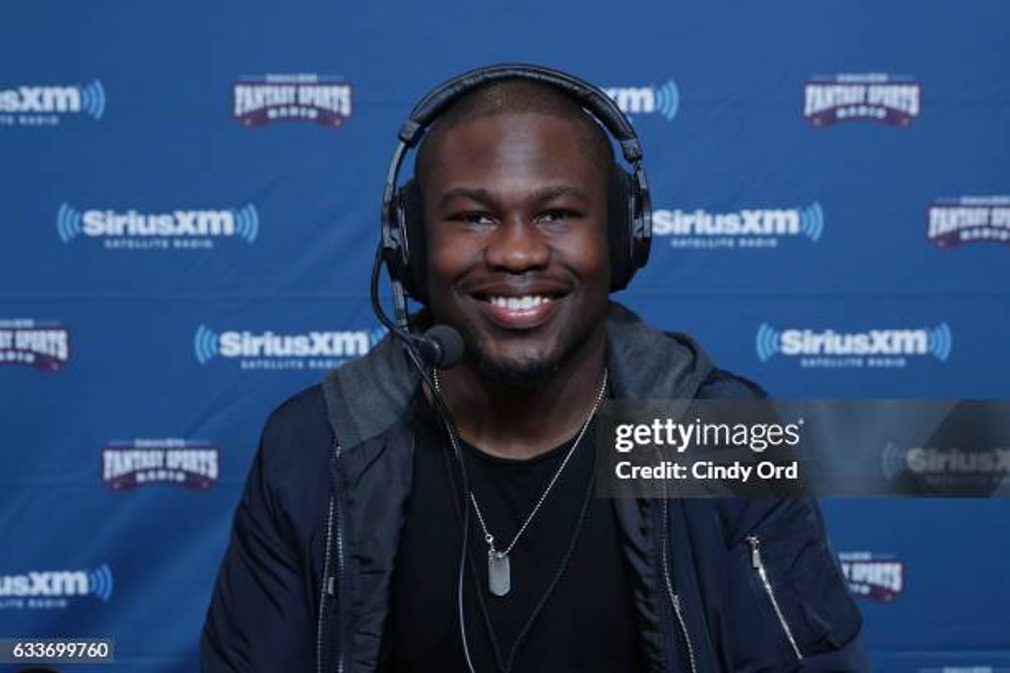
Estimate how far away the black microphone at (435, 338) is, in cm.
87.7
